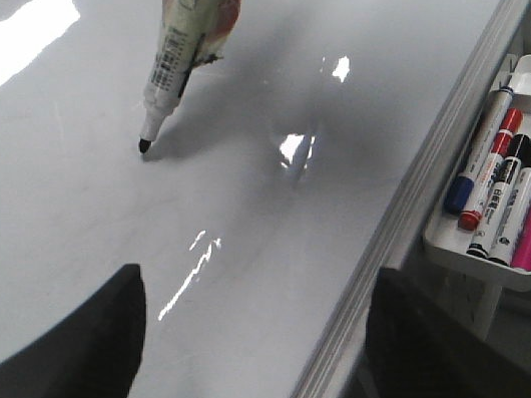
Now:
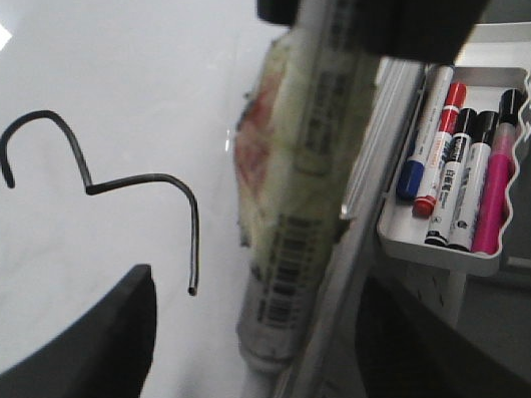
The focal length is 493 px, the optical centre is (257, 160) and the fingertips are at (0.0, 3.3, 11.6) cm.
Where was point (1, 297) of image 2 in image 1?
[132, 231]
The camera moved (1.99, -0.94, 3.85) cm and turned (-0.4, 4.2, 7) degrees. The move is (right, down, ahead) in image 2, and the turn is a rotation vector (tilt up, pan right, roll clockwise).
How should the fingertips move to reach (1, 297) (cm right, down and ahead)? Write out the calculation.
Match in image 1: (132, 231)
Lens distortion: small
Without the rotation = (132, 231) rotated by (0.4, -4.2, -7) degrees = (103, 246)
Parallax in x = 103 - 1 = 102 px
Pixels from centre = 103 - 257 = -154 px
Depth = (focal length × move right - pixels from centre × move ahead) / parallax = (493 × 1.99 - (-154) × 3.85) / 102 = (981.07 - (-592.9)) / 102 = 1573.97 / 102 = 15.4 cm
Right of the camera = (x - centre x) × depth / focal length = (1 - 257) × 15.4 / 493 = -8.0 cm
Down from the camera = (y - centre y) × depth / focal length = (297 - 160) × 15.4 / 493 = 4.3 cm
From the fingertips = (right, down, depth) - fingertips = (-8.0, 4.3, 15.4) - (0.0, 3.3, 11.6) = (-8.0, 1.0, 3.8) cm
Between the fingers? no
